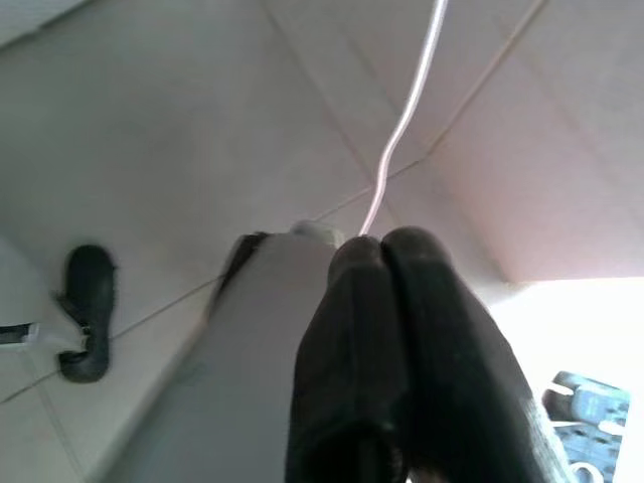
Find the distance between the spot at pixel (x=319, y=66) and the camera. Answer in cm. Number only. 63
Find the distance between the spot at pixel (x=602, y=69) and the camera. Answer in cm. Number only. 28
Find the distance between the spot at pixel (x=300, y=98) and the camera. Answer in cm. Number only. 62
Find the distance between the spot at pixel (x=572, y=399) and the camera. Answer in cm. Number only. 52
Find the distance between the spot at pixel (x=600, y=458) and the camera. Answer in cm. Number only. 52
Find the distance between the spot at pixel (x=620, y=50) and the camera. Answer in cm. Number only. 26
